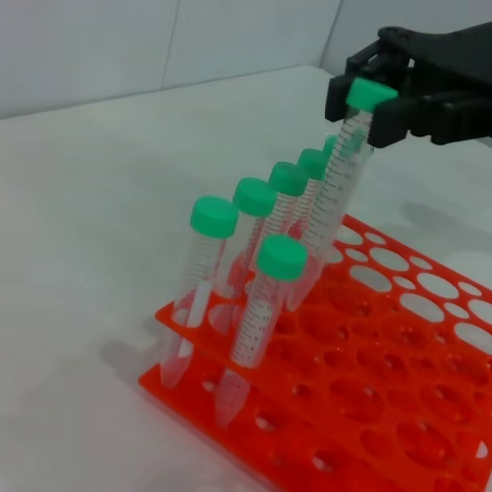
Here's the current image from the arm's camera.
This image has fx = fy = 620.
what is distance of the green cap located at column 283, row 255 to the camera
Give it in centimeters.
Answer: 26.2
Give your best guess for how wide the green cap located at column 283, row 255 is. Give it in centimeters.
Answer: 2.0
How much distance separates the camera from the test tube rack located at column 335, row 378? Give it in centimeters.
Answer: 31.2
